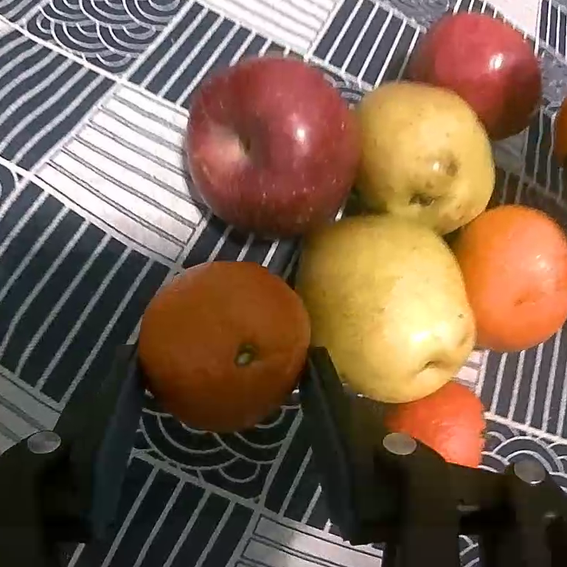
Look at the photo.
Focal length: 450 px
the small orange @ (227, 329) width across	4.1 cm
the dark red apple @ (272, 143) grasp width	6.6 cm
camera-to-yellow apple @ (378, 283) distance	13.4 cm
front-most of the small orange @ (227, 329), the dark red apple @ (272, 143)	the small orange
